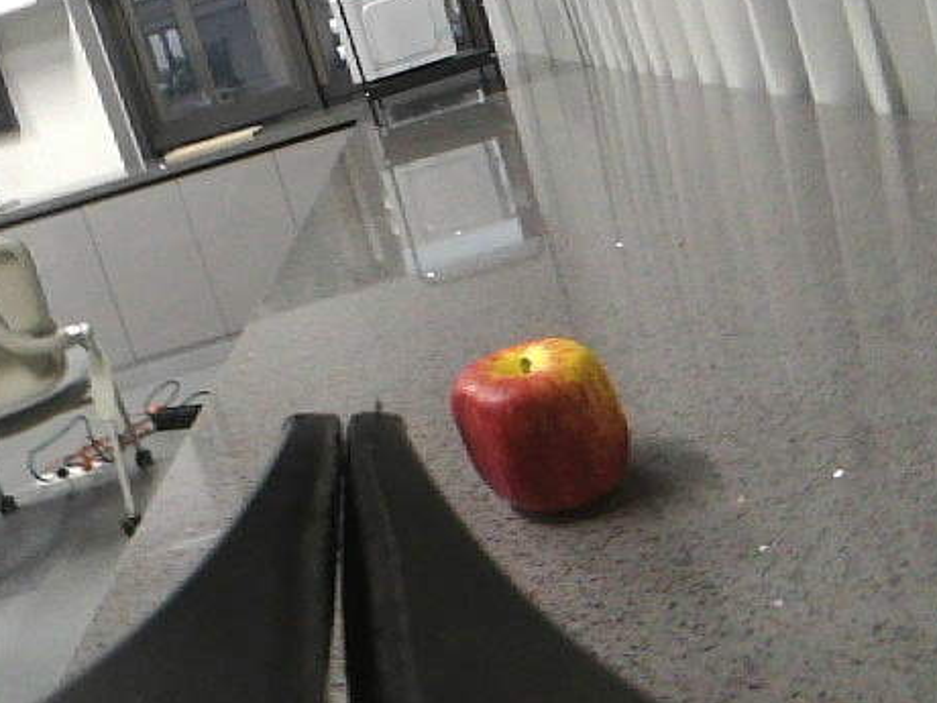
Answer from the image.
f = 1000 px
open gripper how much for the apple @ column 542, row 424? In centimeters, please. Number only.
6.6
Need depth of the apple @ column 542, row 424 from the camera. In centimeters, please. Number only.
40.5
